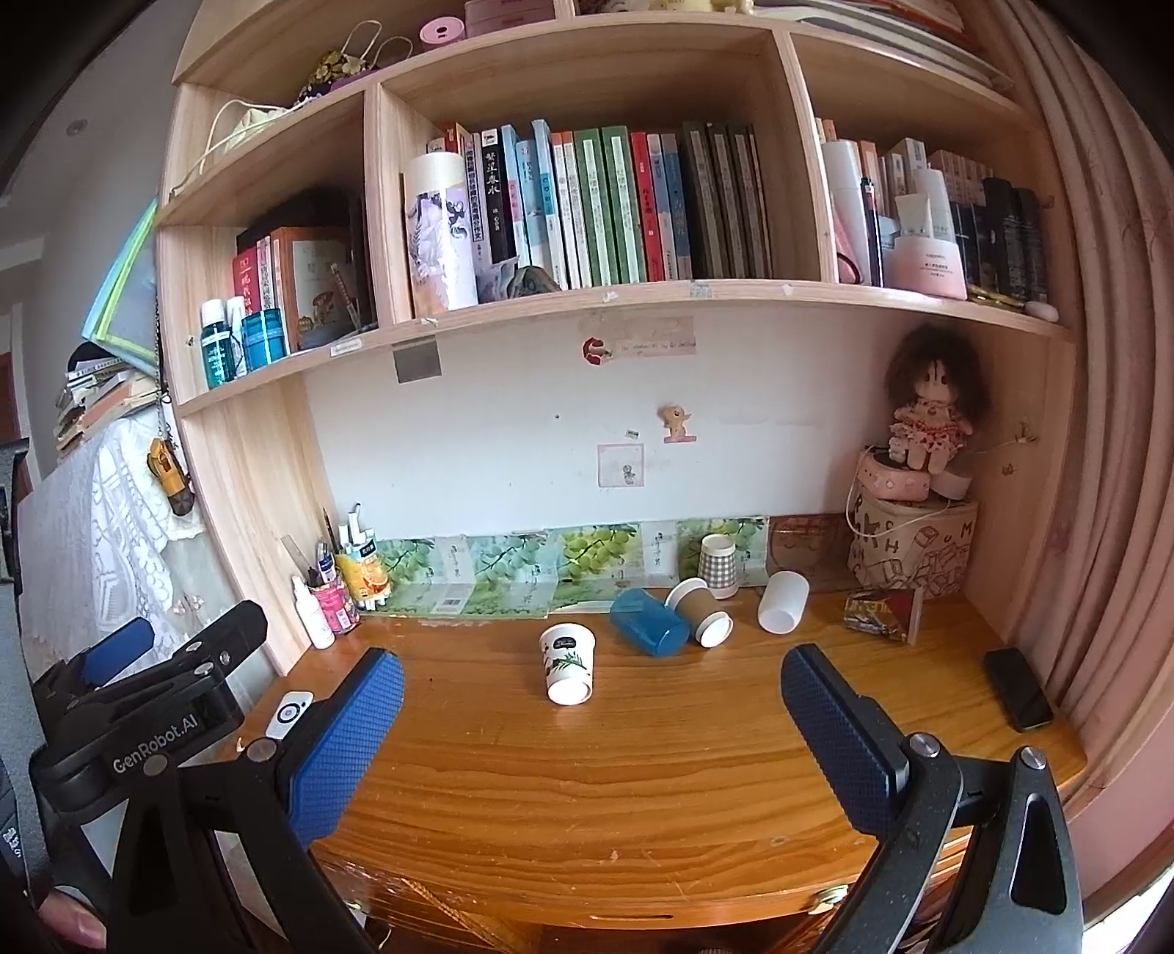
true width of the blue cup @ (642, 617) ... 66 mm
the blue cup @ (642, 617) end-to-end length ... 114 mm
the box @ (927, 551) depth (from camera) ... 556 mm
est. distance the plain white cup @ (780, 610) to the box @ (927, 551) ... 266 mm
